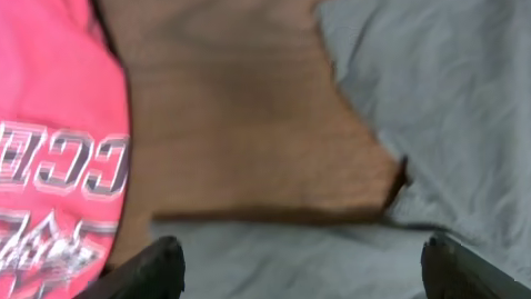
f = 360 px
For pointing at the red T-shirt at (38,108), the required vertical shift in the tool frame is down.
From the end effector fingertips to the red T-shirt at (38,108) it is 29.5cm.
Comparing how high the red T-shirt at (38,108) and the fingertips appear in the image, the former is higher.
